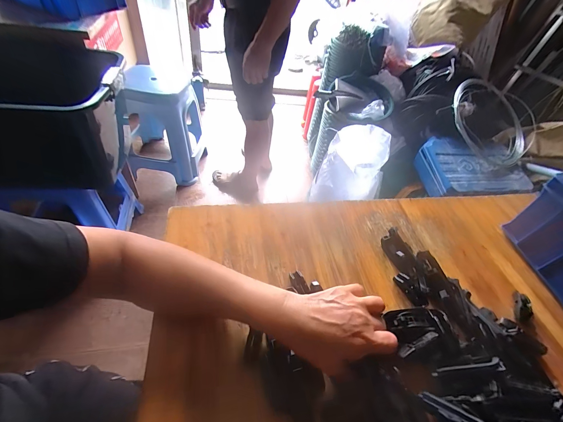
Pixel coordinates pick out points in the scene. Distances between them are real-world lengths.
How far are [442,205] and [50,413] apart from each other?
660 mm

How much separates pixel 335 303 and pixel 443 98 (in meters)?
1.35

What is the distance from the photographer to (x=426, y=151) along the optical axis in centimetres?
117.2

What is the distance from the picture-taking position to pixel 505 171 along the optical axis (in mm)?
1169

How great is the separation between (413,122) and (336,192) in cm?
94.9

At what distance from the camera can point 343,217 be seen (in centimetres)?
44.9

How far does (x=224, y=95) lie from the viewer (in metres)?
2.41

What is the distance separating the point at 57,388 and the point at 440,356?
1.508 feet

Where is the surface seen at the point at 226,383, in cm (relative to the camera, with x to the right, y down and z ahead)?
(-5.7, 17.9, 27.4)

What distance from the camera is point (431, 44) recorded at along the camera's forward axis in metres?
1.26

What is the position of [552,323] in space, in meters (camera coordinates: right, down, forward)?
(0.381, 0.159, 0.373)

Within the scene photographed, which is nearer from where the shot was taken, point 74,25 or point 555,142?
point 74,25

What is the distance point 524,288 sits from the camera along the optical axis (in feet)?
1.32

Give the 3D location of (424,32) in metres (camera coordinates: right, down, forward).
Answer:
(0.712, -0.888, 1.317)

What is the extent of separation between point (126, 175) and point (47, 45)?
0.52m

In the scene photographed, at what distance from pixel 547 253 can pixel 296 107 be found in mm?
2320

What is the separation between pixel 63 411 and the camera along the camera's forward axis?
1.028ft

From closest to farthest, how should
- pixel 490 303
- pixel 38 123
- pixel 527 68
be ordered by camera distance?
pixel 490 303, pixel 38 123, pixel 527 68

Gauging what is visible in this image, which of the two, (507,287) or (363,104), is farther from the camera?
(363,104)

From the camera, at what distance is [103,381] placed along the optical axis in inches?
14.01

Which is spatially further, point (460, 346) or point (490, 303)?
point (490, 303)

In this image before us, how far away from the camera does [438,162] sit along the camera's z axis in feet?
3.72

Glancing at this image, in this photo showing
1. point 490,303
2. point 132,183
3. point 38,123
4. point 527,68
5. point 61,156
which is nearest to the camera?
point 490,303
